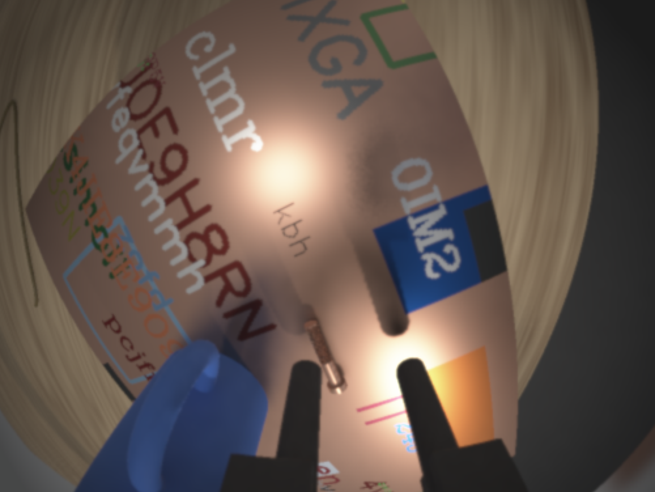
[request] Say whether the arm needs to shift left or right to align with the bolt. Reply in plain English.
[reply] From the hand's current position, the bolt is to the left.
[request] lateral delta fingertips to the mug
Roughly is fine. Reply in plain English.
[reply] Seen from the wrist camera, the mug is offset from the fingertips by 6 centimeters left.
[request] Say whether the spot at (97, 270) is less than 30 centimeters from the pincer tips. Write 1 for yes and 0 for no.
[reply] 1
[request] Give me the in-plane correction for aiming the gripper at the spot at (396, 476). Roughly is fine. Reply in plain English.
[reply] For a straight-on approach to the spot at (396, 476), shift the end effector 4 centimeters right and 12 centimeters down.
